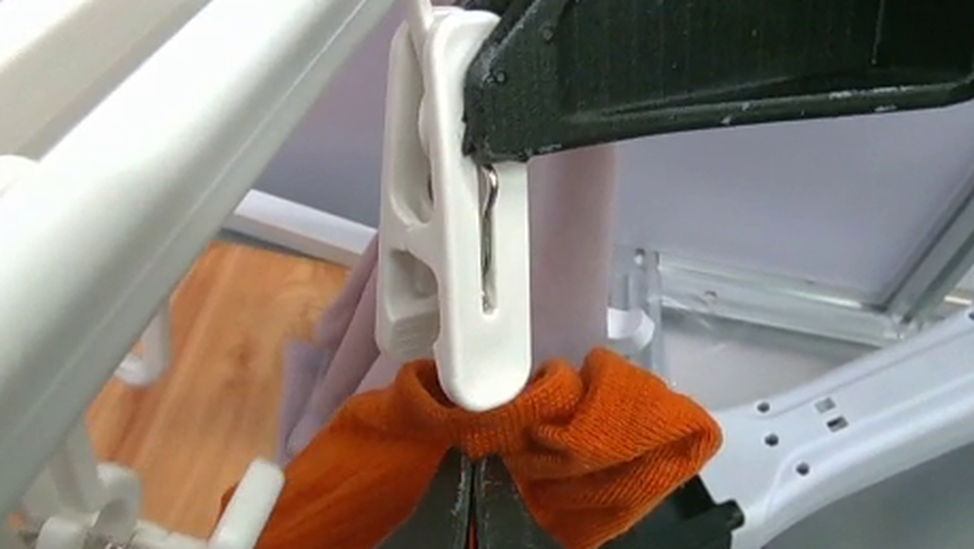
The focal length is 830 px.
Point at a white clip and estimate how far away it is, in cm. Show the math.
Pixel: (460, 254)
Endpoints: (454, 7), (454, 401)
Apparent size = 401 − 7 = 394 px
True size ≈ 5.2 cm
Distance from the camera = focal length × true size / apparent size = 830 × 5.2 / 394 = 11.0 cm
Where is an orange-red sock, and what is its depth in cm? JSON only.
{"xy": [575, 441], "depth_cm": 13.5}
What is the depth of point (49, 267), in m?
0.059
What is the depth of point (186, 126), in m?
0.068
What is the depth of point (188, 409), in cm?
52.3
